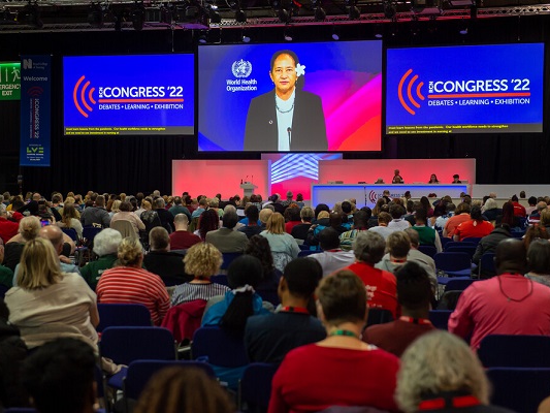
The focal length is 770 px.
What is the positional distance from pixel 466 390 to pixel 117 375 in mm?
2942

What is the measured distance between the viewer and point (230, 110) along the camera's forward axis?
2007cm

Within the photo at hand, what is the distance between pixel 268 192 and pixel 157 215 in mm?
9661

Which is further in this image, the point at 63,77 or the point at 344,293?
the point at 63,77

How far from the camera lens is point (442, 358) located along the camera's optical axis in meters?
1.93

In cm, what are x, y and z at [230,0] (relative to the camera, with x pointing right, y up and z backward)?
(-105, 488, -1819)

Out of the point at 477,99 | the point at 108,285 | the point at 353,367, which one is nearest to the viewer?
the point at 353,367

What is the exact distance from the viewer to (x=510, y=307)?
422cm

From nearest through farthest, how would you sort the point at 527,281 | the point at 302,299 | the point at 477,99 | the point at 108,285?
the point at 302,299, the point at 527,281, the point at 108,285, the point at 477,99

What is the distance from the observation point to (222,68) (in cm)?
2002

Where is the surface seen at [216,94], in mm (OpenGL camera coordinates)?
(-1543, 2938, -20136)

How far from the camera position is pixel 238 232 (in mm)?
8343

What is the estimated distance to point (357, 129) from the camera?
19376mm

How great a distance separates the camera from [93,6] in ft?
60.8

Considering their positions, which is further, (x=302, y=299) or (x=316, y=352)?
(x=302, y=299)

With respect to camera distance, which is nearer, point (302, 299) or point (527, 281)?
point (302, 299)

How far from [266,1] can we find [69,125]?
630 cm

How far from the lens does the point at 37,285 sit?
4.09 metres

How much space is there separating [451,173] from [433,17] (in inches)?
167

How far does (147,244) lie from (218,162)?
977 cm

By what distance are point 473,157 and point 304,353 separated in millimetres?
18713

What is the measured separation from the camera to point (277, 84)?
19.6m

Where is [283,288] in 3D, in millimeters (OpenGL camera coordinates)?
(39, -383, -3576)
